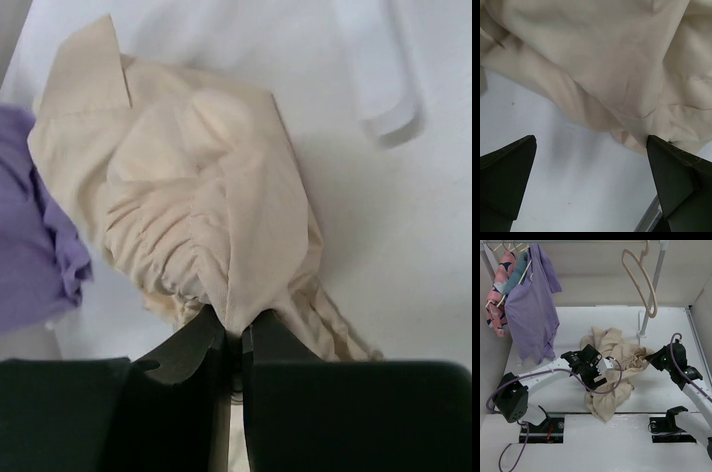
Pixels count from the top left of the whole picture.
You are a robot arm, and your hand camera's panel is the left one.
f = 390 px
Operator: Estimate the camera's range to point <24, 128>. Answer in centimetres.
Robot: 59.5 cm.
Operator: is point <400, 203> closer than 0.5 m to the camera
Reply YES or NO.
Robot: YES
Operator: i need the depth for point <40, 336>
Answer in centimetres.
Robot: It's 78.7 cm away.
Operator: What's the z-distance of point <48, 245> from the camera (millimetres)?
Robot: It's about 618 mm away.
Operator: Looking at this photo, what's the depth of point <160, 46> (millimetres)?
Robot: The depth is 386 mm.
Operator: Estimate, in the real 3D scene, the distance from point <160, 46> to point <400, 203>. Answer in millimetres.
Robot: Best guess: 284 mm.
